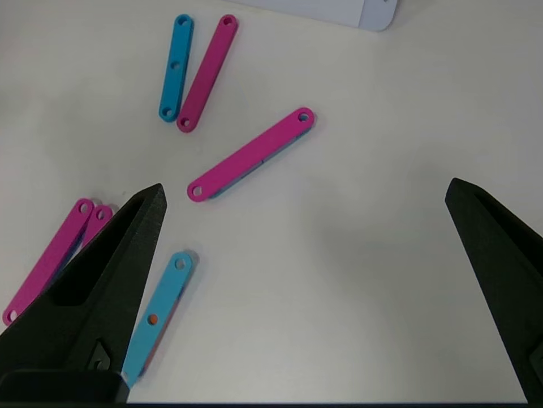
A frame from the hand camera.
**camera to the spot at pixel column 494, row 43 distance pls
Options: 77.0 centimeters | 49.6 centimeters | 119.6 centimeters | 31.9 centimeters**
31.9 centimeters

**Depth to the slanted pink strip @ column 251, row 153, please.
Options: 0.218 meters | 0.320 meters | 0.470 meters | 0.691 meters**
0.320 meters

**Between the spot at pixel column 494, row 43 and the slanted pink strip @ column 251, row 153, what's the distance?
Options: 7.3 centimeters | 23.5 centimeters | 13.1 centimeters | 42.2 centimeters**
23.5 centimeters

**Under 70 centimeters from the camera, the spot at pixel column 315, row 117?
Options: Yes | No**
Yes

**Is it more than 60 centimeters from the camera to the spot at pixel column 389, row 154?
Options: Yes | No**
No

